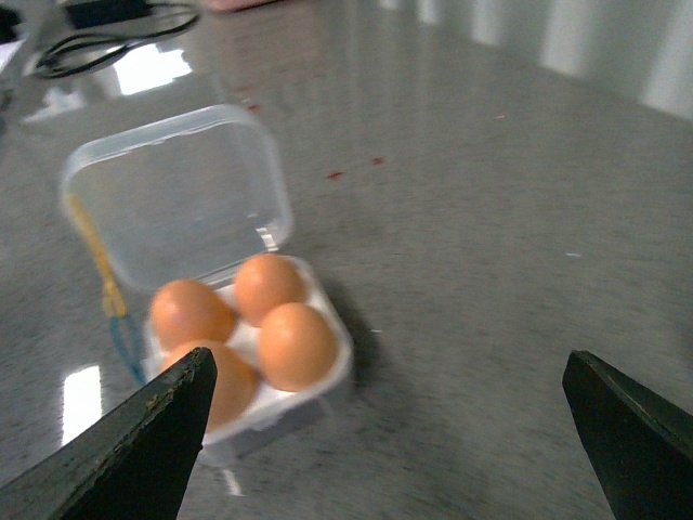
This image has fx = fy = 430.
For the spot at pixel x=30, y=181 versus the spot at pixel x=450, y=172, closer to the camera is the spot at pixel x=450, y=172.
Weighing the spot at pixel x=277, y=350 against the spot at pixel x=72, y=326 for camera distance, the nearer is the spot at pixel x=277, y=350.
The z-distance from the camera to the spot at pixel x=541, y=300 is 27 cm.
The spot at pixel x=417, y=296 sits 29 cm from the camera.
From where the picture was taken, the spot at pixel x=448, y=120 is about 47 cm away.
A string stretched from the spot at pixel x=450, y=172 to the spot at pixel x=277, y=350 would measure 26 cm.
The distance separating the spot at pixel x=417, y=296 and the spot at pixel x=448, y=120 is roughly 26 cm.
